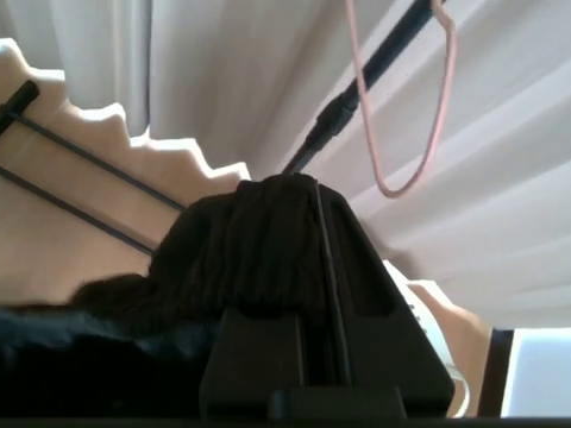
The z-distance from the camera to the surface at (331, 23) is 672mm.
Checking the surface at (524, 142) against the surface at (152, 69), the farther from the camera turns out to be the surface at (152, 69).
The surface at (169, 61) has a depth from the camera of 875mm.
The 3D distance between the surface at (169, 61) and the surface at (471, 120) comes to 648mm.
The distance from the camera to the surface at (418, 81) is 722mm.
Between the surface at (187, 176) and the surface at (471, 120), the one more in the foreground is the surface at (471, 120).
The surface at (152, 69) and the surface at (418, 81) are 590mm apart.
